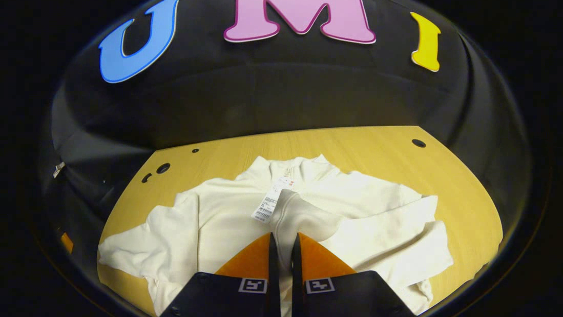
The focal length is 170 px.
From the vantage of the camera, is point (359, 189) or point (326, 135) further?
point (326, 135)

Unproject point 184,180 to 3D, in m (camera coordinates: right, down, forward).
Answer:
(-0.257, 0.063, 0.379)

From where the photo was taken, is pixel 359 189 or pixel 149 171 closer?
pixel 359 189

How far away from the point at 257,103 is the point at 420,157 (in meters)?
0.528

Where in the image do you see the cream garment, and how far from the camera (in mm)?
[237,222], 266 mm

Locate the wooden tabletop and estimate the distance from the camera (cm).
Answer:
(376,150), 42.6 cm

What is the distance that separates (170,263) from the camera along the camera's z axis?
0.525 ft

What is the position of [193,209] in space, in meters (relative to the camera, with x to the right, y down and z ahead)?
(-0.175, 0.112, 0.278)

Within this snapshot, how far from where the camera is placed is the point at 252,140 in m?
0.515

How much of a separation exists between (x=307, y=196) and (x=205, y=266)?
23.6cm

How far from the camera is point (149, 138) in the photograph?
443 mm

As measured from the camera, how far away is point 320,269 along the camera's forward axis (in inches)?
2.94

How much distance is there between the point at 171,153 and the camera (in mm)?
499

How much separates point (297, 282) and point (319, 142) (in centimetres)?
44.8

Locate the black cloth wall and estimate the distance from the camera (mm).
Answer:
[268,88], 390 mm

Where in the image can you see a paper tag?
[269,201]

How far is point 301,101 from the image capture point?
435 millimetres

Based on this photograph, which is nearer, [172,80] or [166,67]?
[166,67]

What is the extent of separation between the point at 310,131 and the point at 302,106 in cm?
11.5

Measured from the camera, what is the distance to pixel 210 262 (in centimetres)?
19.6

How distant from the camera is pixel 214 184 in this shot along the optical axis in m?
0.339
